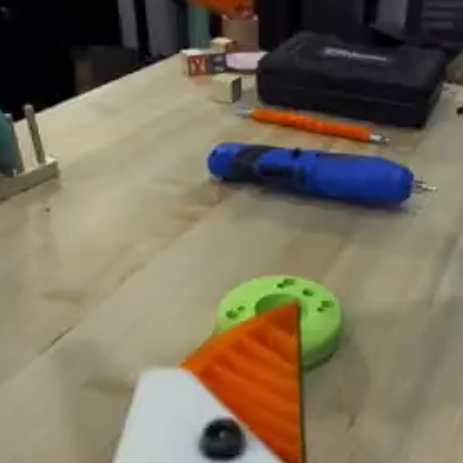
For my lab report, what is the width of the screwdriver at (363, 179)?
43 millimeters
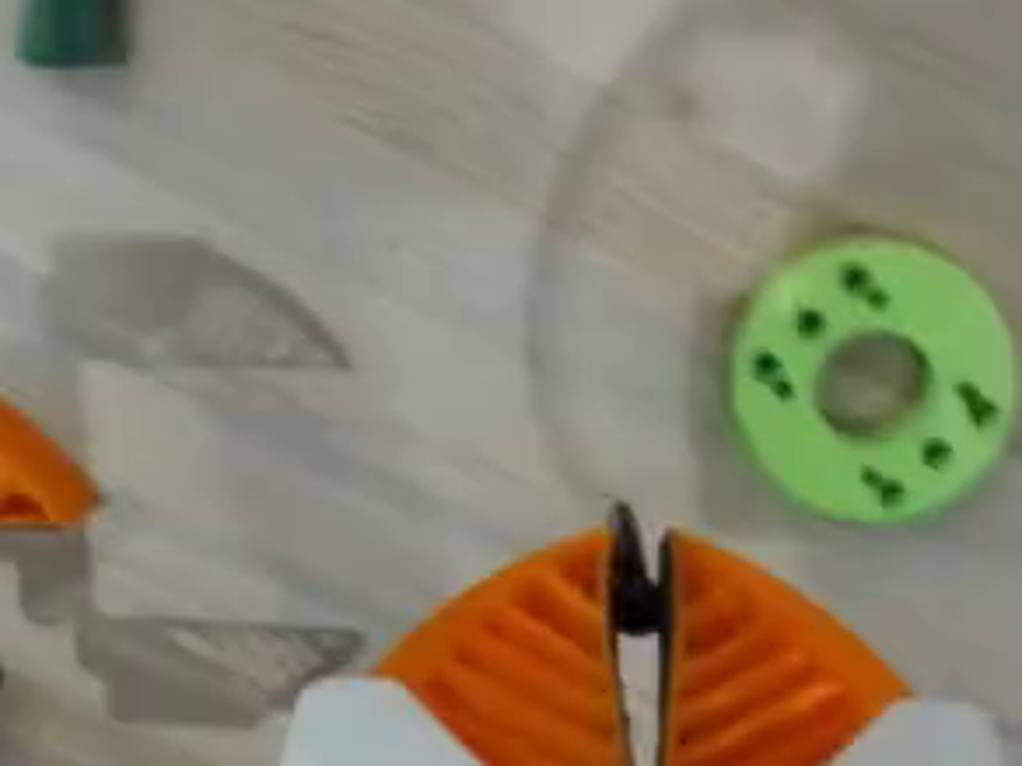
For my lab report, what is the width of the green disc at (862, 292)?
88 millimeters
